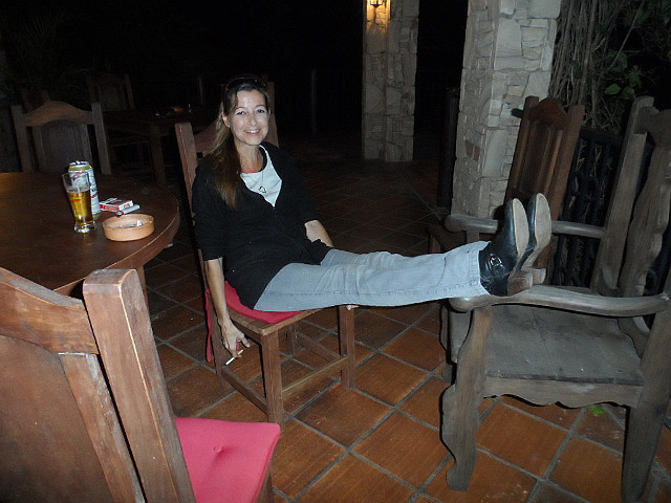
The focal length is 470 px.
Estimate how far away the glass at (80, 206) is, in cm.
131.5
